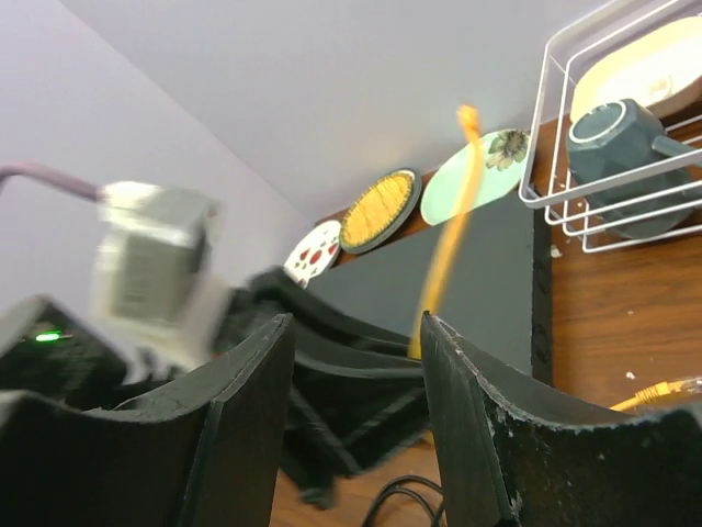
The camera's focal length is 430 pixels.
A string stretched from the grey-blue mug located at (614, 143) to the spot at (575, 389) would measure 21 centimetres.
The estimated depth of the grey-blue mug located at (614, 143) from the camera is 34 centimetres.
The z-distance from the camera to the switch located at (483, 286) is 47 centimetres.
Between the spot at (388, 30) and the spot at (59, 25), the more distant from the lens is the spot at (59, 25).
Relative to the camera, the spot at (575, 389) sits at a depth of 38 centimetres.
The distance between the camera and the spot at (485, 54) comes out to 60 centimetres.
Between the switch located at (483, 286) and the spot at (524, 109), the distance is 34 centimetres.
